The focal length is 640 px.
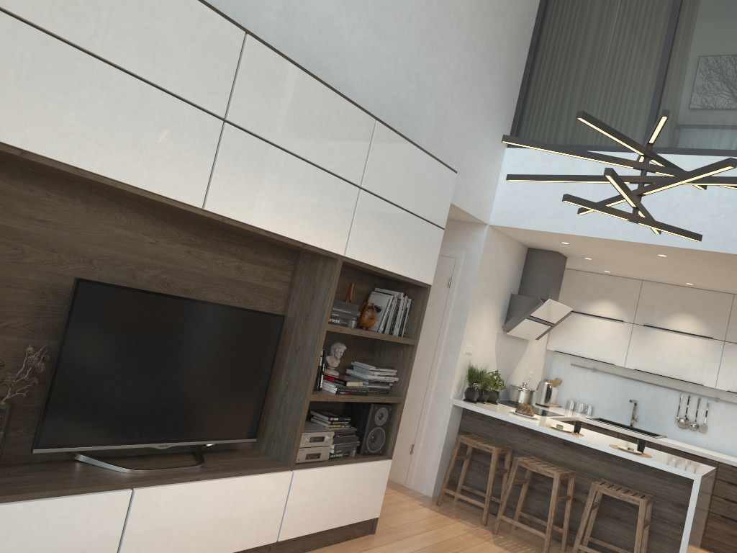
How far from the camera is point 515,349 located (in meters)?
6.53

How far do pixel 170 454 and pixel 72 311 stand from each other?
100 cm

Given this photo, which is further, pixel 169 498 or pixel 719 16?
pixel 719 16

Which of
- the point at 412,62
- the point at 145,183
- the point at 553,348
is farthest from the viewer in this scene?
the point at 553,348

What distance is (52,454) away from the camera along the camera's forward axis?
105 inches

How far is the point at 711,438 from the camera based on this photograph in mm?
6441

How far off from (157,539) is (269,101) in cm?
198

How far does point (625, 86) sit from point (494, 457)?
10.4 ft

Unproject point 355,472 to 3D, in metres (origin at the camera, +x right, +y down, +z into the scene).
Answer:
(-0.08, 1.20, 3.91)

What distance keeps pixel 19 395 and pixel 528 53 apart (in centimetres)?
489

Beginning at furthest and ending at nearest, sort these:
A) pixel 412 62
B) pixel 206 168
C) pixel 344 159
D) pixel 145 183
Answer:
pixel 412 62, pixel 344 159, pixel 206 168, pixel 145 183

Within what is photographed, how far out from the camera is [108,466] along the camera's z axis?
8.95 ft

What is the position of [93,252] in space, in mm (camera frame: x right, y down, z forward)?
(-1149, -101, 2672)

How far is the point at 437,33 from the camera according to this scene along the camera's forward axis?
14.7ft

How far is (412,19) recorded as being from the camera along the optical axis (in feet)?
13.9

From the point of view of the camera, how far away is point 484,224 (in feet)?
18.4

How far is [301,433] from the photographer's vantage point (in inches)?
136

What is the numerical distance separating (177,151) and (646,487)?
4132 mm

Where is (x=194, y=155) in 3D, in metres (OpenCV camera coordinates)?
(-0.71, -0.49, 2.60)

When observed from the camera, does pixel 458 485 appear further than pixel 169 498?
Yes

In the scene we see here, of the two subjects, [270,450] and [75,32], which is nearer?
[75,32]

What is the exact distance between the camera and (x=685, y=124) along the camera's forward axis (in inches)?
191

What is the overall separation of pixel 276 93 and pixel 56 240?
113 cm
